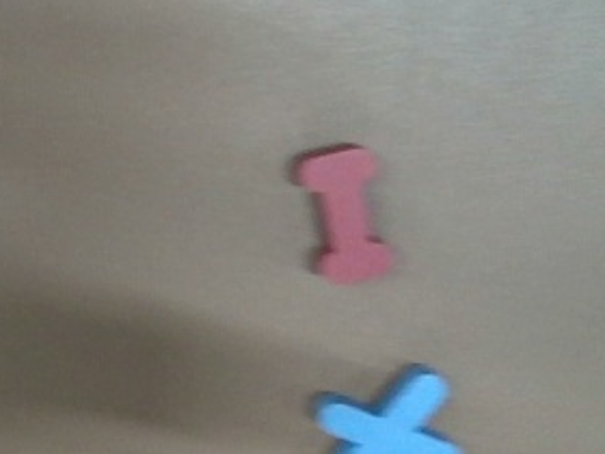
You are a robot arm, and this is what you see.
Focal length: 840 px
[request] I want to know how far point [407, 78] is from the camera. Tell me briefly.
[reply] Estimated at 19.8 cm.
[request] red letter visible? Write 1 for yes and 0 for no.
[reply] 1
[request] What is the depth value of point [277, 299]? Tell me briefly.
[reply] It's about 20.8 cm away.
